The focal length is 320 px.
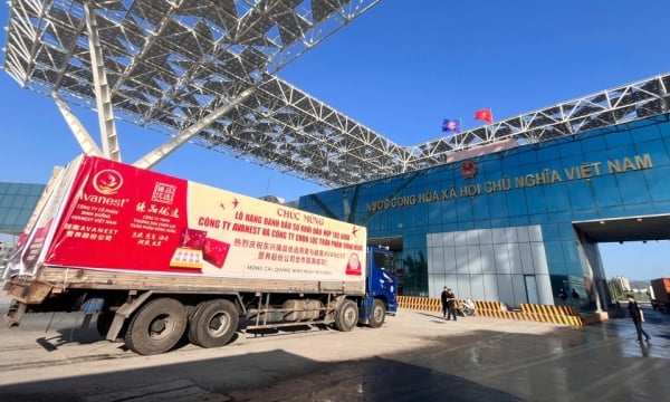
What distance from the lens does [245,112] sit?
31906mm

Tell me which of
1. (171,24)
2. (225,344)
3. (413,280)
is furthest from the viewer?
(413,280)

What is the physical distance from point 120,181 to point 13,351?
14.6 feet

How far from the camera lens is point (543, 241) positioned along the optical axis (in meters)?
25.3

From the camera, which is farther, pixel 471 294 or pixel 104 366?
pixel 471 294

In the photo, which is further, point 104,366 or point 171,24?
point 171,24

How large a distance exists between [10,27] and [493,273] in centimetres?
4013

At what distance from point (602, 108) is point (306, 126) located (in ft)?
97.6

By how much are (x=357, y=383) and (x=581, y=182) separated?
2712 cm

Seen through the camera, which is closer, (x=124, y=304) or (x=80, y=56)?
(x=124, y=304)

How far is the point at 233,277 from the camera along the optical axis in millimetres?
9203

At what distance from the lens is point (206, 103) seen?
30281 millimetres

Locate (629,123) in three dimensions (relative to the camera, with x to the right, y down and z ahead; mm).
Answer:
(22264, -5872, 23906)

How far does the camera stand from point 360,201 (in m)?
39.2

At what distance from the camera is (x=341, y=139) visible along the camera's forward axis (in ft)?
121

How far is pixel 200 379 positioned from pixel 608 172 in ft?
97.8

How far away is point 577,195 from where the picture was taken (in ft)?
80.8

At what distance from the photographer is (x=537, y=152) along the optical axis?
90.6 ft

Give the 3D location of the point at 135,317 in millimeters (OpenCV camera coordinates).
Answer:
(-4623, 2707, 7328)

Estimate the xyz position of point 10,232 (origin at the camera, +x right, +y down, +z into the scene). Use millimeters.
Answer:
(-54803, 5377, 53375)

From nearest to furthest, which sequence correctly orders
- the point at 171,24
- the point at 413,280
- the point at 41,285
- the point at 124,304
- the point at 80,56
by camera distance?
the point at 41,285 < the point at 124,304 < the point at 171,24 < the point at 80,56 < the point at 413,280

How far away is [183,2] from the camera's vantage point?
59.7 ft

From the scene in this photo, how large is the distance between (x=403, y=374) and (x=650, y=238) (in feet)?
123
